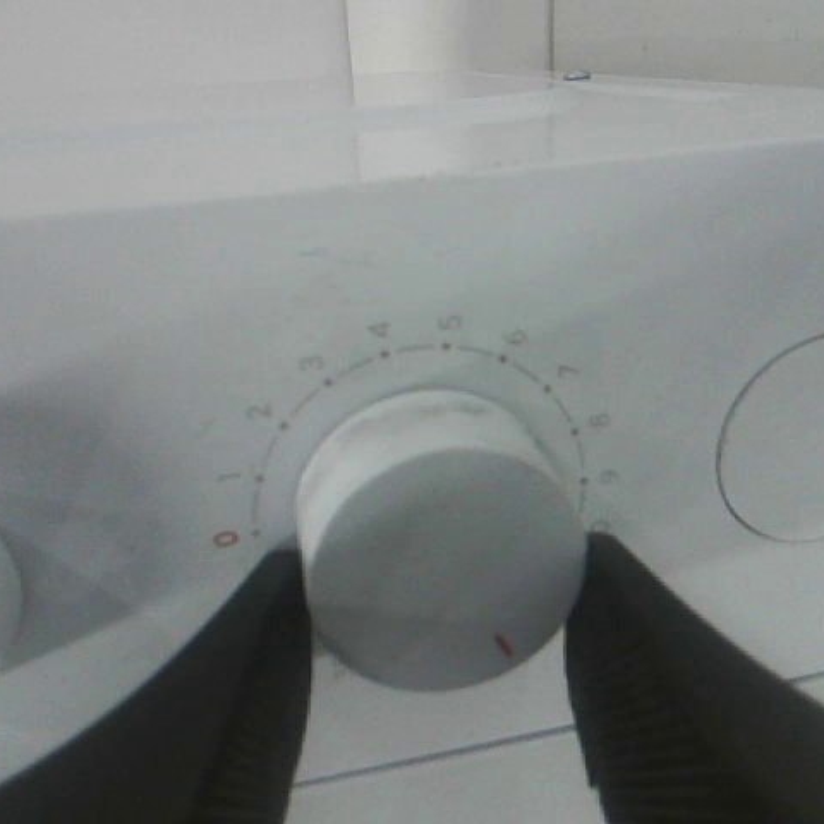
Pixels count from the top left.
**If I'm the end effector, what's the offset to the round button from my fingertips?**
right: 6.1 centimetres, up: 1.7 centimetres, forward: 1.6 centimetres

**Determine the vertical component, in the gripper camera image, of the white numbered dial's offset from the gripper's pointing line.**
up: 1.8 centimetres

